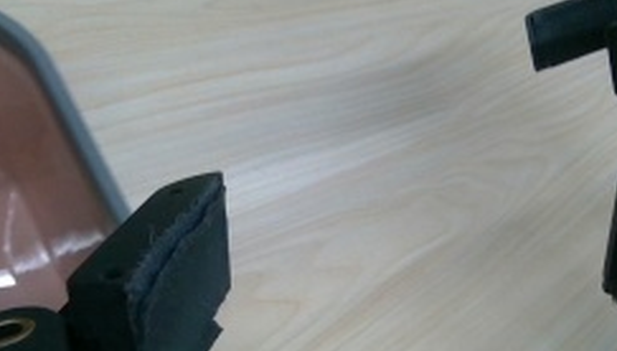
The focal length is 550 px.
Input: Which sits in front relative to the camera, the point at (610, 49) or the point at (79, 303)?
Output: the point at (79, 303)
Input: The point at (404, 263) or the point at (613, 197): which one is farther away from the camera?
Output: the point at (613, 197)
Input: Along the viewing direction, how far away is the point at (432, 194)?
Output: 34.1 cm
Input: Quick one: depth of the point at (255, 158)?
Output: 30.6 cm
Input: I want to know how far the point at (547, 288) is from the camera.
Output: 34.1 cm
